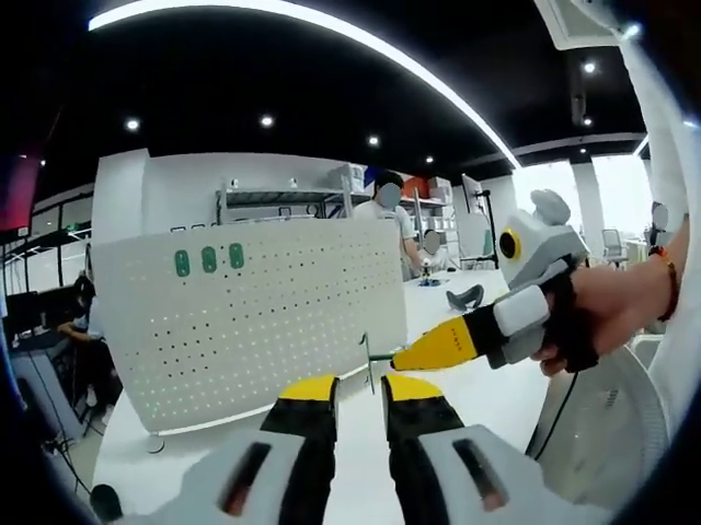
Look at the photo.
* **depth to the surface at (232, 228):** 37 cm
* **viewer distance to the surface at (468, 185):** 183 cm
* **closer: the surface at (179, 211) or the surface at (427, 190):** The surface at (179, 211)
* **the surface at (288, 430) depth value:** 7 cm
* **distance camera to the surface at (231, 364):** 35 cm
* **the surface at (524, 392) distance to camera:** 31 cm
